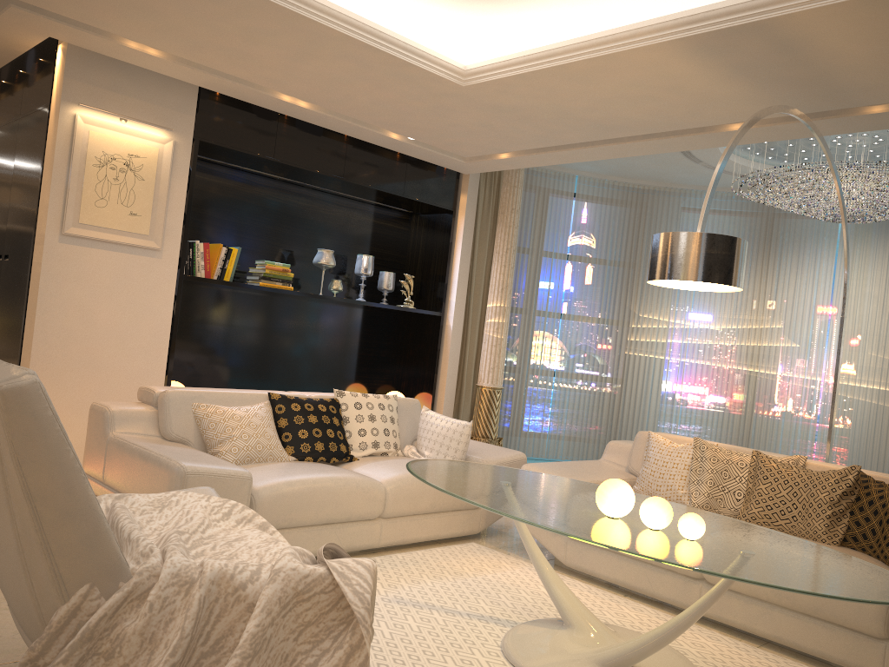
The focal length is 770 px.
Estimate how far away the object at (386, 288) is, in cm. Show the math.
Endpoints: (387, 271), (384, 303)
Physical size ~ 29.3 cm
Size in pixels = sqrt((387 - 384)**2 + (303 - 271)**2) = 32 px
Distance = focal length * physical size / size in pixels = 770 * 29.3 / 32 = 705.0 cm
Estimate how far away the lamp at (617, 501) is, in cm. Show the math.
Endpoints: (595, 498), (635, 498)
Physical size ~ 14.9 cm
Size in pixels = 635 - 595 = 40 px
Distance = focal length * physical size / size in pixels = 770 * 14.9 / 40 = 286.8 cm
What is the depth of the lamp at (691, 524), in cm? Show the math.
Endpoints: (692, 512), (692, 540)
Physical size ~ 9.7 cm
Size in pixels = 540 - 512 = 28 px
Distance = focal length * physical size / size in pixels = 770 * 9.7 / 28 = 266.7 cm
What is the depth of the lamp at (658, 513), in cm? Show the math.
Endpoints: (639, 513), (673, 513)
Physical size ~ 12.2 cm
Size in pixels = 673 - 639 = 34 px
Distance = focal length * physical size / size in pixels = 770 * 12.2 / 34 = 276.3 cm
